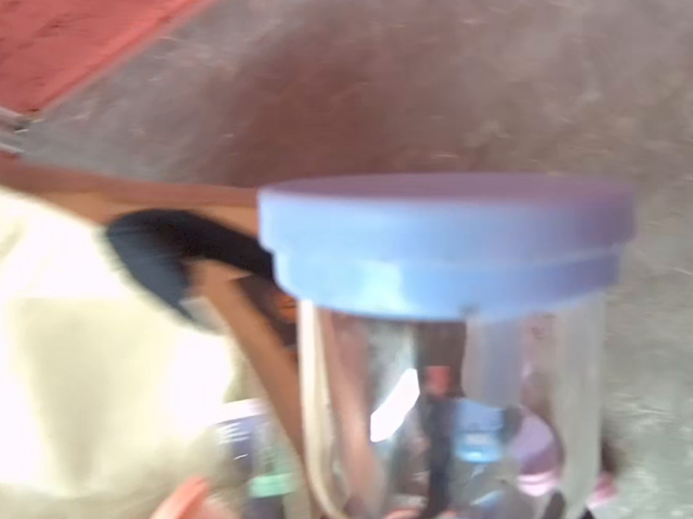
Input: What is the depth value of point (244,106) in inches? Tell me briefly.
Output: About 19.7 inches.
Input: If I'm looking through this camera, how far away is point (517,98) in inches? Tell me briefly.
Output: Maybe 12.8 inches.
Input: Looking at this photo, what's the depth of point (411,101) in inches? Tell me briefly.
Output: The depth is 14.9 inches.
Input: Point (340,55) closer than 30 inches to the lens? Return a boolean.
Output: True
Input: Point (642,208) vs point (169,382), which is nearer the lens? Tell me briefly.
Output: It looks like point (642,208) is nearer.
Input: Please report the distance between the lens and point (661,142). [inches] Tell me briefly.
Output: 10.4 inches.
